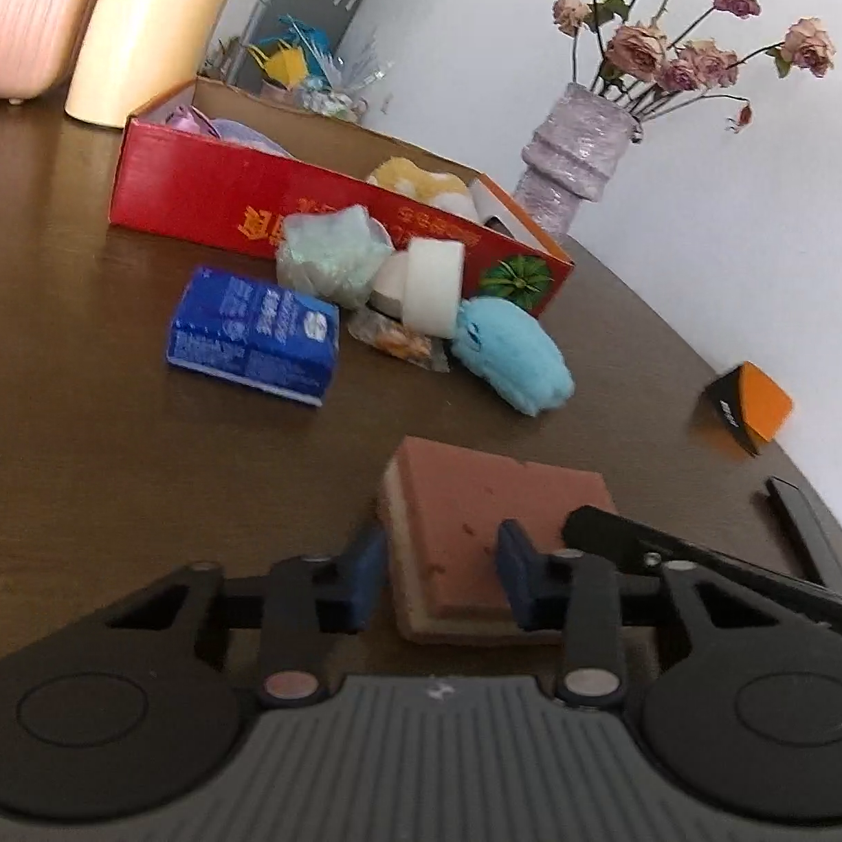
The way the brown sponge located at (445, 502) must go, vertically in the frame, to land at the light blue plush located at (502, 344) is up.
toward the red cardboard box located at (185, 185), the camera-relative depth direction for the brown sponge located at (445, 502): farther
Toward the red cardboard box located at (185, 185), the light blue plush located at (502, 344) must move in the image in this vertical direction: up.
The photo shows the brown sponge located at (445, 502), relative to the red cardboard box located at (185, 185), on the right.
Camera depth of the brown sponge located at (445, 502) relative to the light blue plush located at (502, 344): closer.
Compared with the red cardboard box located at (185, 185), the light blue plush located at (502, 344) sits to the right in the photo.
